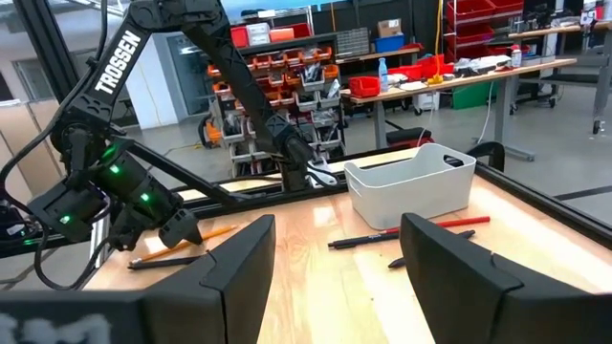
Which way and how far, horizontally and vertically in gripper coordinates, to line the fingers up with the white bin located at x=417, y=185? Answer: right 15.6 cm, down 12.7 cm
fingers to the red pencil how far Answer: around 44.3 cm
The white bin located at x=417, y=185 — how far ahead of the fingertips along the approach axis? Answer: around 33.9 cm
